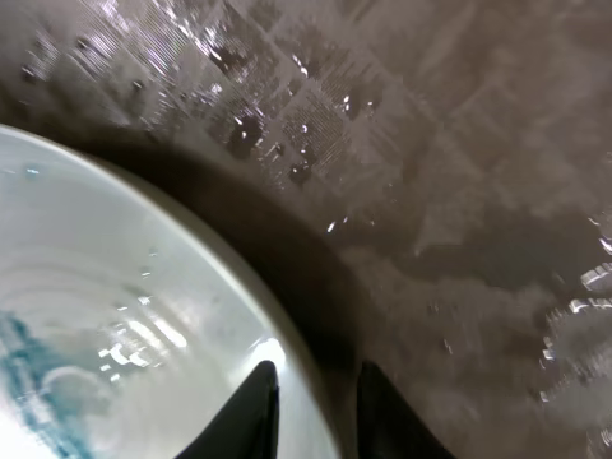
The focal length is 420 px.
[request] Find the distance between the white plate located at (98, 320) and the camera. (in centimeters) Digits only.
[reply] 11.4
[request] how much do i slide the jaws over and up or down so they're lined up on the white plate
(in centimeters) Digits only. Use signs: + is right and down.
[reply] -6.1, 0.0
